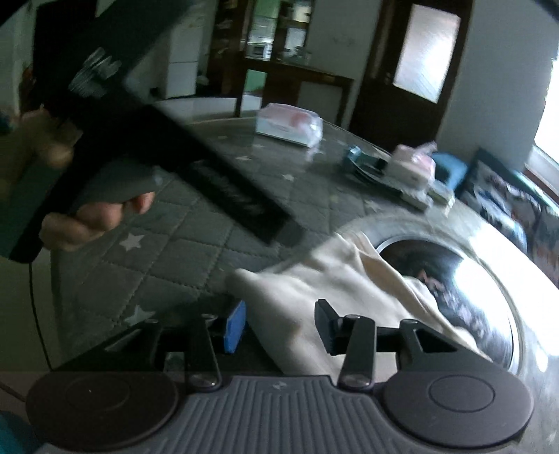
Q: I want to know how far pixel x=334, y=48 is from the camera.
A: 2.05 m
Q: How much distance separates the camera from pixel x=199, y=103?
A: 3.29 m
Q: Not the pixel distance, the real one: how far is pixel x=87, y=282 from pixel x=199, y=103?
A: 3.88 m
Q: What distance is pixel x=251, y=160 from the camera at?
A: 0.40 m
Q: Along the viewing direction, how far away is pixel x=186, y=72?
A: 3.20 m
Q: Range to pixel x=87, y=282?
A: 0.18 m
